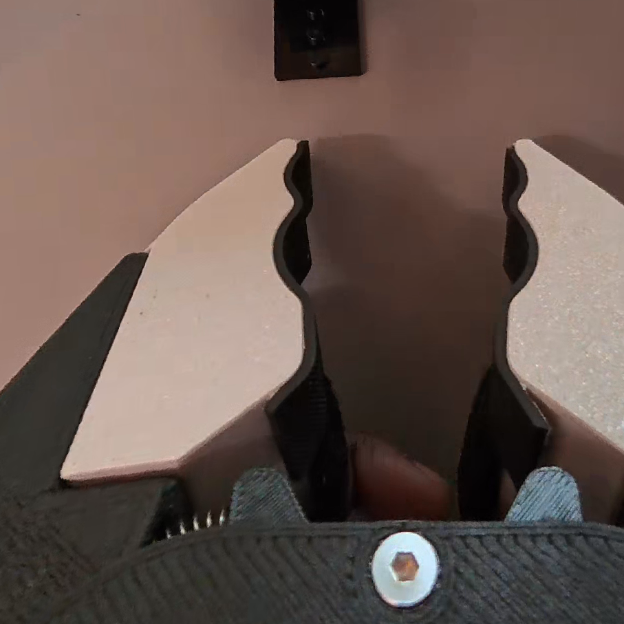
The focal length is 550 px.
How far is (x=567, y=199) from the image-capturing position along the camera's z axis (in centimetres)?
9.5

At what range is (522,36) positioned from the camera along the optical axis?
0.14 metres

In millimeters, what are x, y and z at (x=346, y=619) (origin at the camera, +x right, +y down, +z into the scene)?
(4, 24, 53)

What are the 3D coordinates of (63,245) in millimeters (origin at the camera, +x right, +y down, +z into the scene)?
(-62, -20, 156)

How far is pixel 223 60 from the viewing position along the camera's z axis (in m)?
0.15

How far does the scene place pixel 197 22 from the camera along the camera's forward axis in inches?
6.08

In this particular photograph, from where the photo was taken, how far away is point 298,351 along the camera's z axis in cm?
7.9

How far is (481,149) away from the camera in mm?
140

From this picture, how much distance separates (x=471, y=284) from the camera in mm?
139

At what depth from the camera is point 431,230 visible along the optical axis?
141mm

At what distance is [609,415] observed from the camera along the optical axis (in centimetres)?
6.5
